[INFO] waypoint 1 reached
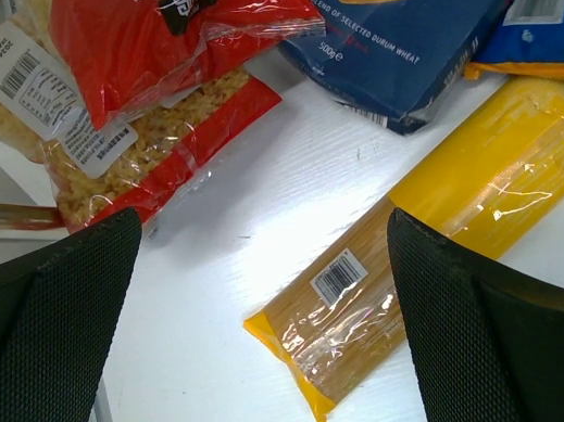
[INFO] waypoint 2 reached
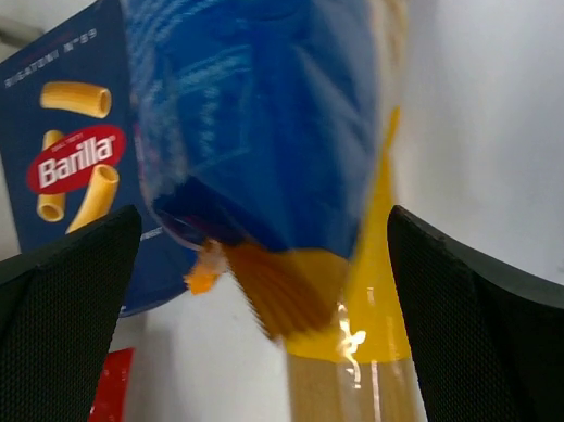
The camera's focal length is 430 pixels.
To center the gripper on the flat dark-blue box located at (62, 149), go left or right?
left
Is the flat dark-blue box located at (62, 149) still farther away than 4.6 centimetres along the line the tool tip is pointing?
yes
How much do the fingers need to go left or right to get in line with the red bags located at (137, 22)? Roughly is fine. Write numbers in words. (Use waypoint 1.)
left: seven centimetres
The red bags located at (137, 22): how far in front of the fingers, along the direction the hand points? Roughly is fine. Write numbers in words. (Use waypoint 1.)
thirteen centimetres
